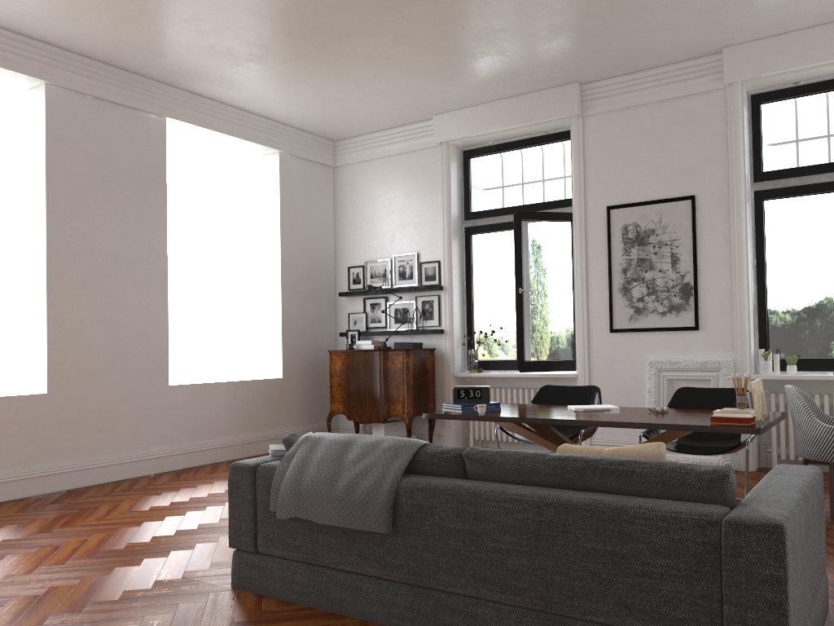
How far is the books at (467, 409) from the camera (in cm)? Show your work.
Endpoints: (442, 409), (500, 407)
Physical size ≈ 43.1 cm
Size in pixels = √((500 - 442)² + (409 - 407)²) = 58 px
Focal length ≈ 720 px
Distance from the camera = focal length · physical size / size in pixels = 720 · 43.1 / 58 = 535.0 cm
